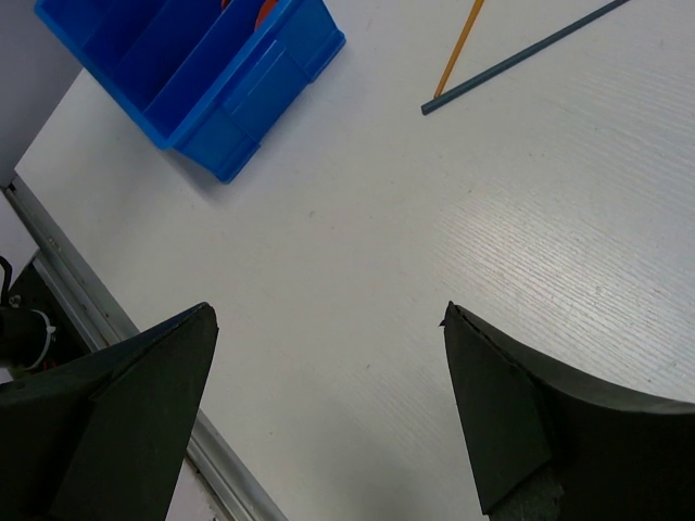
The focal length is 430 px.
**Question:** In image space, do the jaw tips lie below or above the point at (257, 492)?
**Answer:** The jaw tips appear above the point at (257, 492) in the image.

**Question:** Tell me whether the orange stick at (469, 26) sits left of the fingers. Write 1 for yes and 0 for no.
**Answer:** 0

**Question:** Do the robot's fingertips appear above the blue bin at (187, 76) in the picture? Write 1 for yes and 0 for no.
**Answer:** 0.

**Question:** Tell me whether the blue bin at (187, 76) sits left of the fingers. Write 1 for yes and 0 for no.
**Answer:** 1

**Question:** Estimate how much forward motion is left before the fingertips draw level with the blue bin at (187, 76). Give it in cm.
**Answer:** 32.9 cm or so.

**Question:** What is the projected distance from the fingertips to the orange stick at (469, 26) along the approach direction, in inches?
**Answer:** 12.3 in more.

